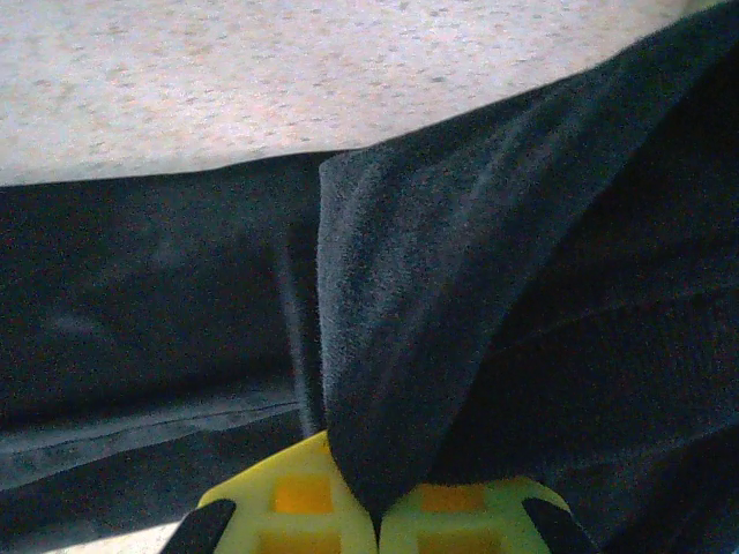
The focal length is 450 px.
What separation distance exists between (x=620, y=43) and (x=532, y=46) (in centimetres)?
7.0

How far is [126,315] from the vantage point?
24.5cm

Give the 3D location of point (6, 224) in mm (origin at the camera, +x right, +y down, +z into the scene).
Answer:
(-187, -29, 229)

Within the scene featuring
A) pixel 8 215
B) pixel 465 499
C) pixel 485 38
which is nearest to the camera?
pixel 465 499

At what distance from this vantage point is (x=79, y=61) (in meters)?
0.23

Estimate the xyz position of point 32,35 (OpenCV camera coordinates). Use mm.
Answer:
(-168, -123, 223)

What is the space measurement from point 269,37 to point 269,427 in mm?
221

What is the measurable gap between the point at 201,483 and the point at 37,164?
0.624ft

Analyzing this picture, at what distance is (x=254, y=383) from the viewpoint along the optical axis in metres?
0.25

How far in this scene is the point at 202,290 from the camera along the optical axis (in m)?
0.25

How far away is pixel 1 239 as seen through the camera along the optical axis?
229mm

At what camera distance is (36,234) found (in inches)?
9.17

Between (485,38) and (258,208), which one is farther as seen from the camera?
(485,38)

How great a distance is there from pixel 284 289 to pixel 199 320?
50mm

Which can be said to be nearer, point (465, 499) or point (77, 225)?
point (465, 499)

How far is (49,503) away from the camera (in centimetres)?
23.4

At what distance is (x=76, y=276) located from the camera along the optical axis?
0.784 ft

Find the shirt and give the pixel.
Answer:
(462, 300)
